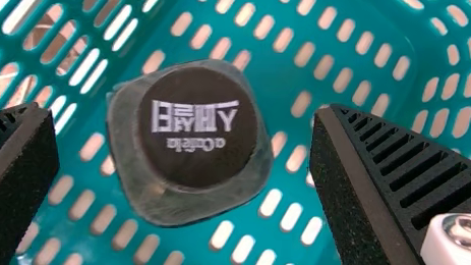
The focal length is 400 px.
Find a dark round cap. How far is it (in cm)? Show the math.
Position in the image: (197, 125)
Opposite edges: (171, 73), (224, 180)
Apparent span = √((224 - 171)² + (180 - 73)²) = 119 px
Real span ≈ 3.7 cm
Distance = focal length · real span / apparent span = 400 · 3.7 / 119 = 12.4 cm
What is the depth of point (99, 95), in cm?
27.6
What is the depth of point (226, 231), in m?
0.278
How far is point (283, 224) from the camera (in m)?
0.284
